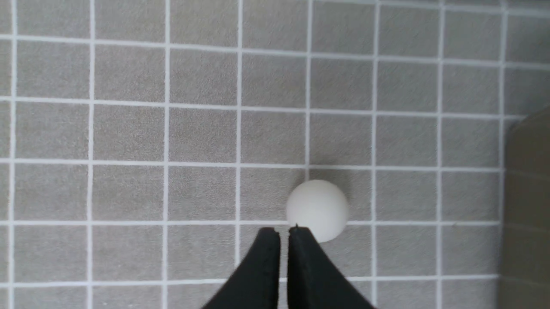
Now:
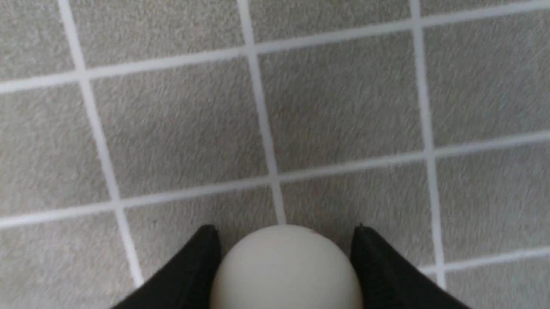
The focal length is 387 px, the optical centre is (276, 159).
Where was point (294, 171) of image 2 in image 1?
[316, 164]
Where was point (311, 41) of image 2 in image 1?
[331, 112]
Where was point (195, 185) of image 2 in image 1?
[273, 162]
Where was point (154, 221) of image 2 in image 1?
[251, 176]
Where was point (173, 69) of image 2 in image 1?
[274, 113]
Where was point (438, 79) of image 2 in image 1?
[380, 137]
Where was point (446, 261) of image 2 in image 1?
[375, 217]
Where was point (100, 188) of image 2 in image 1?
[232, 156]
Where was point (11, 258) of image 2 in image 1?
[185, 181]
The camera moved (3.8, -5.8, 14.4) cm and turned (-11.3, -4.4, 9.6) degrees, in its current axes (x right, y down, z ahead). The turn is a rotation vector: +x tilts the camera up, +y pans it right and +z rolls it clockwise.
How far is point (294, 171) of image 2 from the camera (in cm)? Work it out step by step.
Match in image 1: (316, 164)
Lens distortion: small
Without the rotation = (316, 164) rotated by (11.3, 4.4, -9.6) degrees = (341, 77)
Shift in y = 77 - 171 = -94 px
Pixels from centre = 77 - 159 = -82 px
Depth = (focal length * move down - pixels from centre * move ahead) / shift = (387 * (-5.8) - (-82) * 14.4) / (-94) = (-2244.6 - (-1180.8)) / (-94) = -1063.8 / (-94) = 11.3 cm
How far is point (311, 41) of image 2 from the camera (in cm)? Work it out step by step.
Match in image 1: (331, 112)
Lens distortion: small
Without the rotation = (331, 112) rotated by (11.3, 4.4, -9.6) degrees = (349, 19)
Shift in x = 349 - 311 = 38 px
Pixels from centre = 349 - 276 = 73 px
Depth = (focal length * move right - pixels from centre * move ahead) / shift = (387 * 3.8 - 73 * 14.4) / 38 = (1470.6 - 1051.2) / 38 = 419.4 / 38 = 11.0 cm
